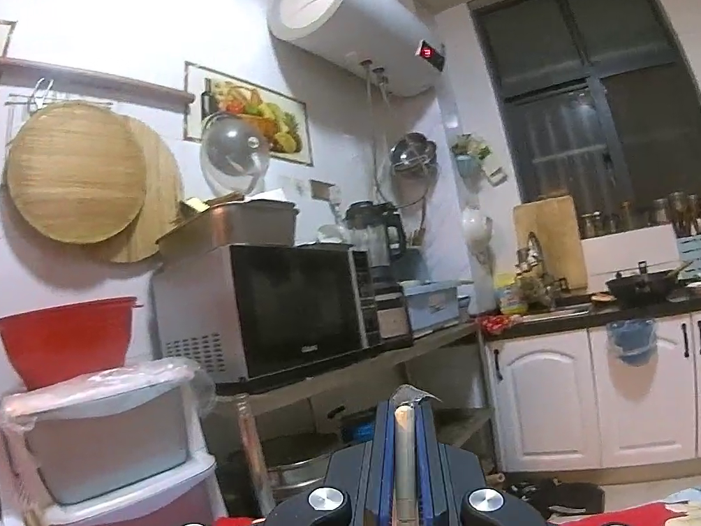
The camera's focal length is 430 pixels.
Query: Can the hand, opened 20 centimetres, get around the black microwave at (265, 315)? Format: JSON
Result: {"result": false}
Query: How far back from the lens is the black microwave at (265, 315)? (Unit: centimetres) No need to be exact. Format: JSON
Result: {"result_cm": 81}
